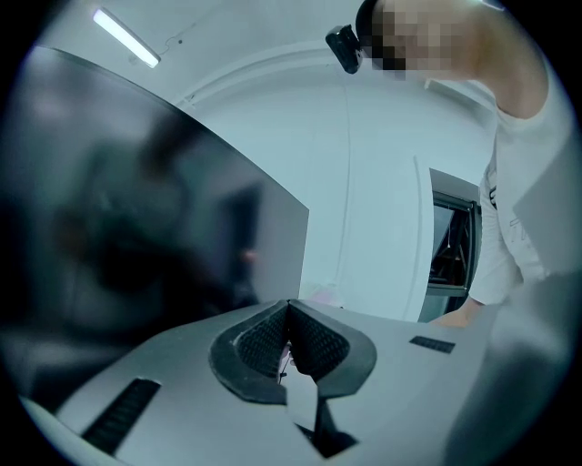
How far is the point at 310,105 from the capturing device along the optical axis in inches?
43.07

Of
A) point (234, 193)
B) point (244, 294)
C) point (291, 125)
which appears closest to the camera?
point (234, 193)

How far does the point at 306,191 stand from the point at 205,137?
930mm

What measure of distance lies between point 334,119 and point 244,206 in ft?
4.439

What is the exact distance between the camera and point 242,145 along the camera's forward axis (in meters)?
1.267

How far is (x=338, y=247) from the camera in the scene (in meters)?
0.895

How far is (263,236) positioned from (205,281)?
12.7 centimetres

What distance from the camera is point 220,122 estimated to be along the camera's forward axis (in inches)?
57.68

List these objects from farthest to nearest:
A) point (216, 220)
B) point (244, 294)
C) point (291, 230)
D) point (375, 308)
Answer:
1. point (375, 308)
2. point (291, 230)
3. point (244, 294)
4. point (216, 220)

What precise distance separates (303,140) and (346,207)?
70.3 centimetres

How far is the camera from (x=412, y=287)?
689mm

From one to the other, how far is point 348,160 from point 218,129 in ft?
5.513

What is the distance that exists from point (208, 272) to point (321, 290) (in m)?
0.624

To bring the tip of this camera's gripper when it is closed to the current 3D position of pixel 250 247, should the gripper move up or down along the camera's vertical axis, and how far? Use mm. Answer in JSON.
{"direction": "up", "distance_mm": 29}

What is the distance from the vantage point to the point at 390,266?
0.764 m

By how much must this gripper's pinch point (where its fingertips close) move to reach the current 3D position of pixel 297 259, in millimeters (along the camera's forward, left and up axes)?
(296, -18, -29)

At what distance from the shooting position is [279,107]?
1.199 m

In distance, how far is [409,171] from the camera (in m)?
0.777

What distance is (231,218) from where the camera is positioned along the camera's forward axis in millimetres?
183

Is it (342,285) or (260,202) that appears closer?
(260,202)

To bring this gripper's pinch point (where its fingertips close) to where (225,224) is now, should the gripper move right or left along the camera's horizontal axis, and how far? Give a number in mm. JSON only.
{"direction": "left", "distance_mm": 94}

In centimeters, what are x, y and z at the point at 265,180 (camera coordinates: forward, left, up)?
(24.1, 4.4, 9.5)

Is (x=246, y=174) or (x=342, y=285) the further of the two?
(x=342, y=285)

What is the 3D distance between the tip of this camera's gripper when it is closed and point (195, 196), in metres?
0.149

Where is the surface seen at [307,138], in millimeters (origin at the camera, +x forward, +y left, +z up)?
(1055, -163, 817)

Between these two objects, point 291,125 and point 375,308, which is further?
point 291,125

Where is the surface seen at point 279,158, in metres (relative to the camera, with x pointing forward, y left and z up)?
(1.111, 0.082, 0.643)
